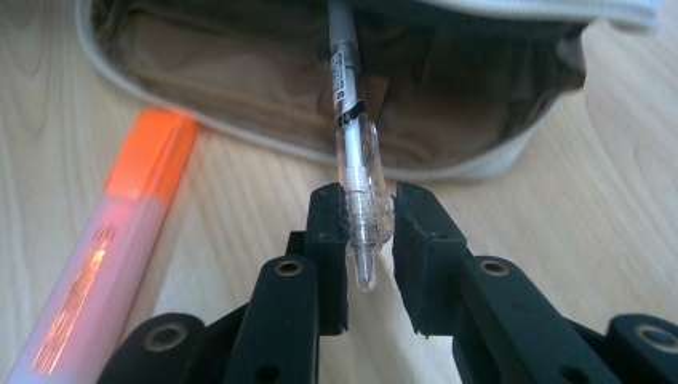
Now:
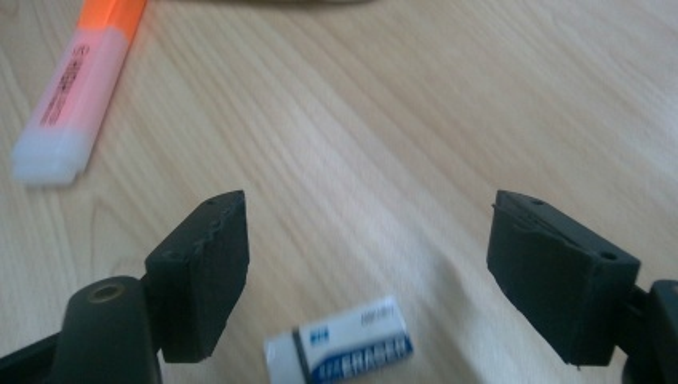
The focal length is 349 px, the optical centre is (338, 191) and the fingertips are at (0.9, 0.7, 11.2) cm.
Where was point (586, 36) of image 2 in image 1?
out of view
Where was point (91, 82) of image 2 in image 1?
[109, 292]
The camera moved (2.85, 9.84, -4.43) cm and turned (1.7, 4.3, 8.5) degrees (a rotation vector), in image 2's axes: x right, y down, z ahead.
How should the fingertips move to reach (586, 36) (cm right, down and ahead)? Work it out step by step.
In image 1: out of view, so can't triangulate
Depth by eye ≈ 17.5 cm
Right of the camera ≈ 12.6 cm
Down from the camera ≈ -7.9 cm
From the fingertips = (right, down, depth) − fingertips = (12.6, -7.9, 17.5) − (0.9, 0.7, 11.2) = (11.7, -8.6, 6.3) cm
Between the fingers? no
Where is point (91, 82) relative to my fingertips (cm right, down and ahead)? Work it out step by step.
In image 1: (109, 292)
Lens distortion: small
Without the rotation = (109, 292) rotated by (-1.7, -4.3, -8.5) degrees = (87, 346)
Parallax in y = 346 − 82 = 264 px
Pixels from centre = 346 − 191 = 155 px
Depth = (focal length × move down − pixels from centre × move ahead) / parallax = (349 × 9.84 − 155 × (-4.43)) / 264 = (3434.16 − (-686.65)) / 264 = 4120.81 / 264 = 15.6 cm
Right of the camera ≈ -11.2 cm
Down from the camera ≈ -4.9 cm
From the fingertips = (right, down, depth) − fingertips = (-11.2, -4.9, 15.6) − (0.9, 0.7, 11.2) = (-12.1, -5.6, 4.4) cm
Between the fingers? no
